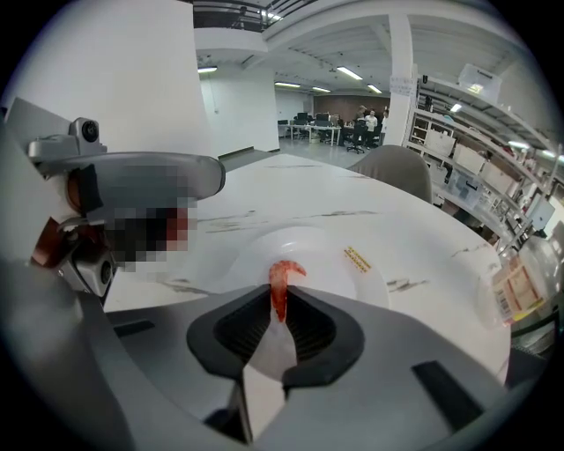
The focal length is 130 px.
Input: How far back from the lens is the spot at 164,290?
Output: Maybe 12.0 centimeters.
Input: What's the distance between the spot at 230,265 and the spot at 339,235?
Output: It's about 14.3 centimeters.
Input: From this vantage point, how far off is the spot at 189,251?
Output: I'd say 16.5 centimeters.
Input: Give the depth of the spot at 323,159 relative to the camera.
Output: Depth: 354.7 centimeters.
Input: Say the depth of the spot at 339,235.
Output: 16.7 centimeters.
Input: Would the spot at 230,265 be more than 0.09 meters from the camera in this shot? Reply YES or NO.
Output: YES
